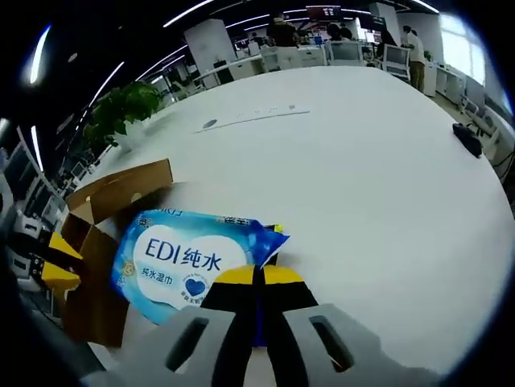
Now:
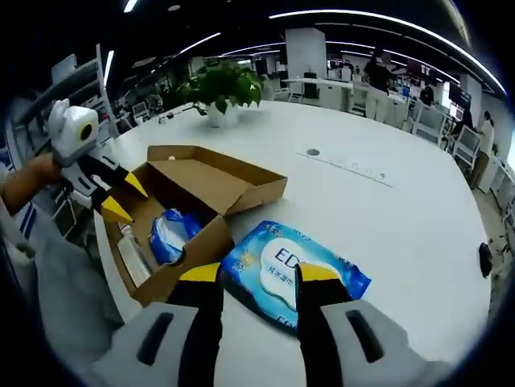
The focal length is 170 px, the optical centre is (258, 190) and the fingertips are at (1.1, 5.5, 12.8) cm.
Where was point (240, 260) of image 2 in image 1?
[122, 272]
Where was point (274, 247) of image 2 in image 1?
[144, 242]
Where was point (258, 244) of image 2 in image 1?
[132, 246]
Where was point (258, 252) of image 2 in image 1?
[131, 255]
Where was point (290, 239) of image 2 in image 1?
[159, 224]
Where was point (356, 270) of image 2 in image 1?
[259, 227]
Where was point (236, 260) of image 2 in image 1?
[120, 274]
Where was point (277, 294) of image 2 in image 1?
[159, 301]
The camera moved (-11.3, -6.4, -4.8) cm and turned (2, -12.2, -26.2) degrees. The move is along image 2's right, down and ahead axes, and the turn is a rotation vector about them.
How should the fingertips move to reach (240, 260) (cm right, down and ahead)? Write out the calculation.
Match in image 1: (122, 272)
Lens distortion: too large to triangulate
Estimated depth ≈ 19.7 cm
Right of the camera ≈ -2.3 cm
Down from the camera ≈ 8.6 cm
Offset = (right, down, depth) − fingertips = (-2.3, 8.6, 19.7) − (1.1, 5.5, 12.8) = (-3.4, 3.1, 6.9) cm
If I closed now, would that point be between the fingertips? no
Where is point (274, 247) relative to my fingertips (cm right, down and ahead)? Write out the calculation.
Match in image 1: (144, 242)
Lens distortion: too large to triangulate
Estimated depth ≈ 20.6 cm
Right of the camera ≈ 2.1 cm
Down from the camera ≈ 7.3 cm
Offset = (right, down, depth) − fingertips = (2.1, 7.3, 20.6) − (1.1, 5.5, 12.8) = (1.0, 1.8, 7.8) cm
If I closed now, would that point be between the fingertips? no
